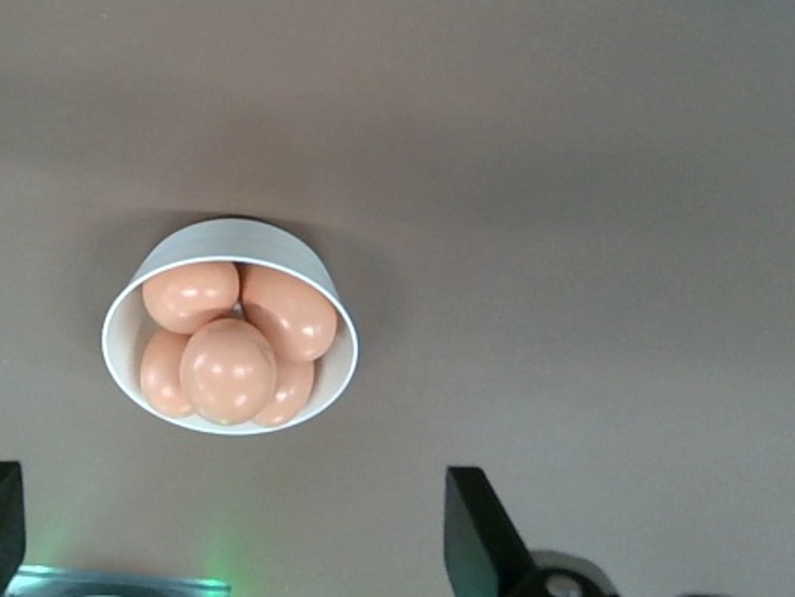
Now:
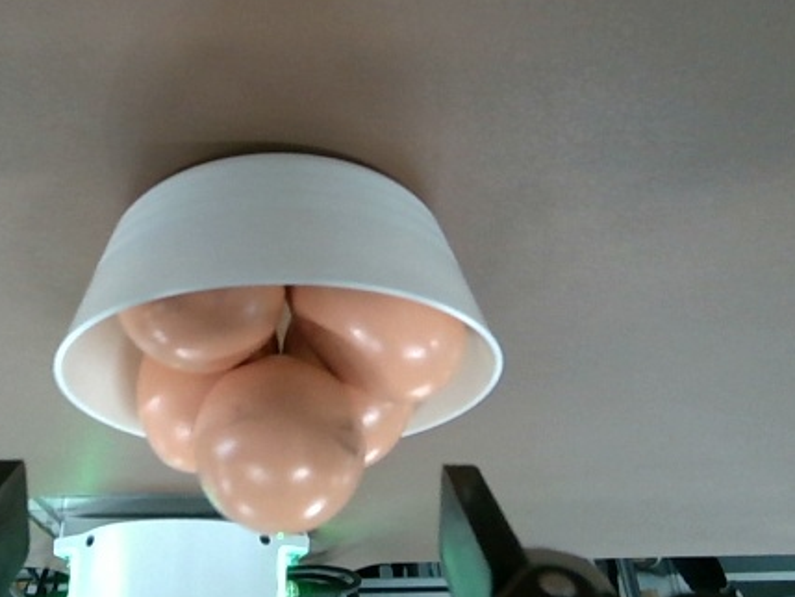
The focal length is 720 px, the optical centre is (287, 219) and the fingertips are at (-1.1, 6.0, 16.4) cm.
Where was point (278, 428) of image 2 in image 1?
[231, 342]
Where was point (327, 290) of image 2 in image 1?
[264, 280]
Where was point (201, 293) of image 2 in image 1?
[196, 266]
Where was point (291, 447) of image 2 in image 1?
[237, 354]
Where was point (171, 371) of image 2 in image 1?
[168, 334]
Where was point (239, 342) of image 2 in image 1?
[213, 302]
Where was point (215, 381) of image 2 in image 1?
[195, 332]
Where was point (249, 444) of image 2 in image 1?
[213, 351]
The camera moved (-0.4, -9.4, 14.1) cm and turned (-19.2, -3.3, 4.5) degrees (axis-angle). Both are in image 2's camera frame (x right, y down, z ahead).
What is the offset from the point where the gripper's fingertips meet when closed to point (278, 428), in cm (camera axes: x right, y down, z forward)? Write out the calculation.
In image 1: (231, 342)
Lens distortion: small
Corrected for the turn = (231, 342) rotated by (19.2, 3.3, -4.5) degrees = (273, 101)
Shift in y = 101 − 428 = -327 px
Pixels from centre = 101 − 219 = -118 px
Depth = (focal length × move down − pixels from centre × move ahead) ÷ shift = (720 × (-9.4) − (-118) × 14.1) ÷ (-327) = (-6768 − (-1663.8)) ÷ (-327) = -5104.2 ÷ (-327) = 15.6 cm
Right of the camera = (x − centre x) × depth ÷ focal length = (278 − 287) × 15.6 ÷ 720 = -0.2 cm
Down from the camera = (y − centre y) × depth ÷ focal length = (428 − 219) × 15.6 ÷ 720 = 4.5 cm
From the fingertips = (right, down, depth) − fingertips = (-0.2, 4.5, 15.6) − (-1.1, 6.0, 16.4) = (0.9, -1.5, -0.8) cm
Is that point where the fingertips would close? maybe
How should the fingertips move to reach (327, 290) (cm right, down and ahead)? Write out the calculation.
In image 1: (264, 280)
Lens distortion: small
Corrected for the turn = (264, 280) rotated by (19.2, 3.3, -4.5) degrees = (301, 35)
Shift in y = 35 − 290 = -255 px
Pixels from centre = 35 − 219 = -184 px
Depth = (focal length × move down − pixels from centre × move ahead) ÷ shift = (720 × (-9.4) − (-184) × 14.1) ÷ (-255) = (-6768 − (-2594.4)) ÷ (-255) = -4173.6 ÷ (-255) = 16.4 cm
Right of the camera = (x − centre x) × depth ÷ focal length = (327 − 287) × 16.4 ÷ 720 = 0.9 cm
Down from the camera = (y − centre y) × depth ÷ focal length = (290 − 219) × 16.4 ÷ 720 = 1.6 cm
From the fingertips = (right, down, depth) − fingertips = (0.9, 1.6, 16.4) − (-1.1, 6.0, 16.4) = (2.0, -4.4, 0.0) cm
Is that point where the fingertips would close? no
